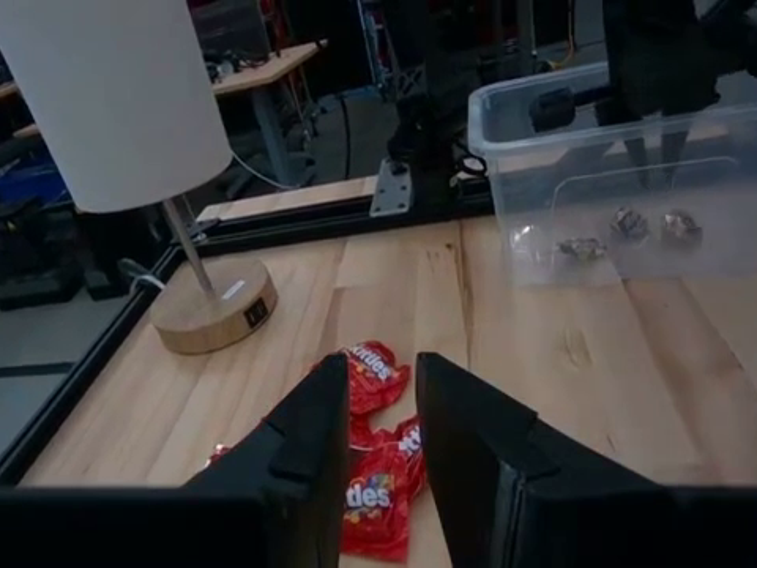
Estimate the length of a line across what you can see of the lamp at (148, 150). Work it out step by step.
Actual size ≈ 14.5 cm
Opposite edges: (70, 189), (218, 116)
Apparent size = √((218 − 70)² + (189 − 116)²) = 165 px
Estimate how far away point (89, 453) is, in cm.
45.1
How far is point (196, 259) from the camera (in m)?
0.549
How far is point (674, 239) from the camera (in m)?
0.425
